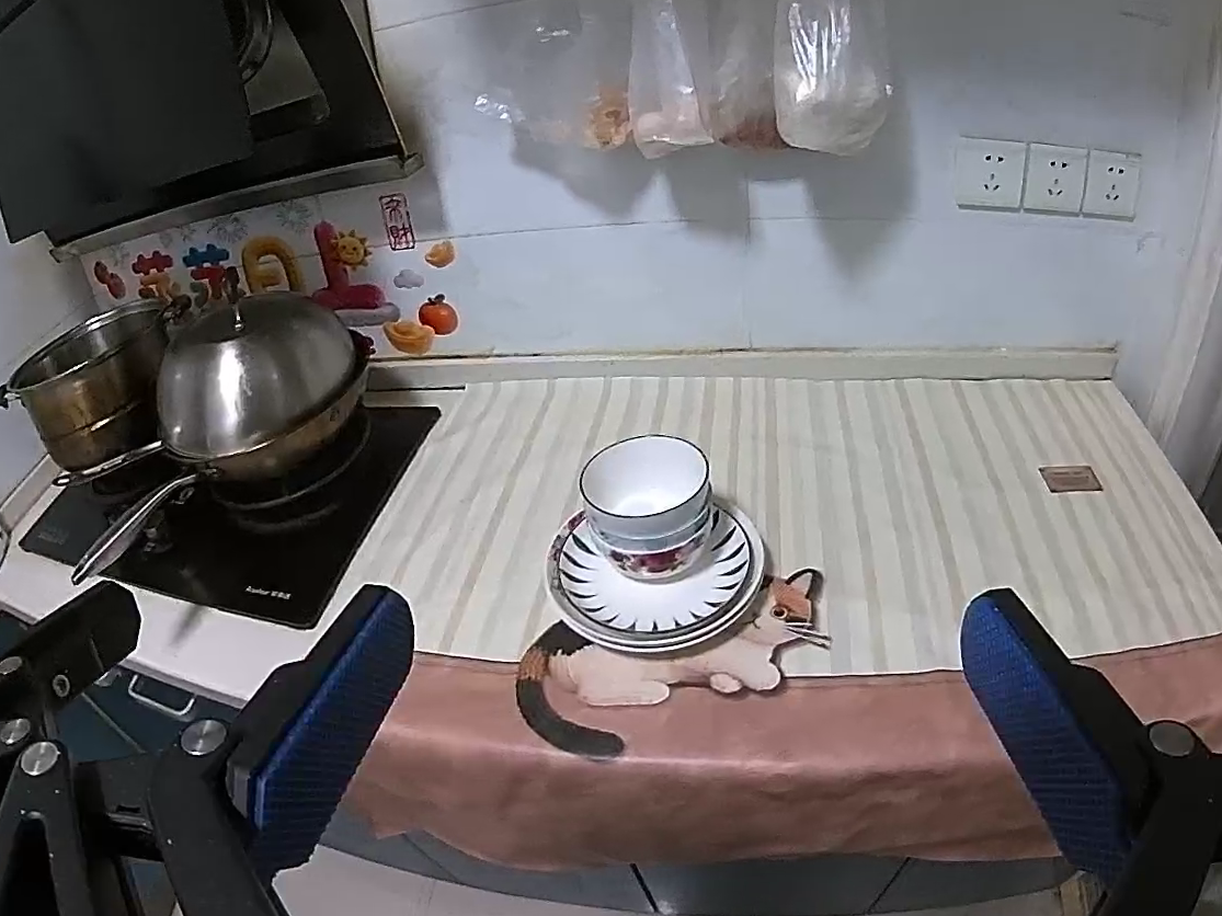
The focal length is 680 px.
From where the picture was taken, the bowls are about 56.6 centimeters away.
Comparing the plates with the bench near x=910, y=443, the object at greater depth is the bench.
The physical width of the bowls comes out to 10.7 centimeters.
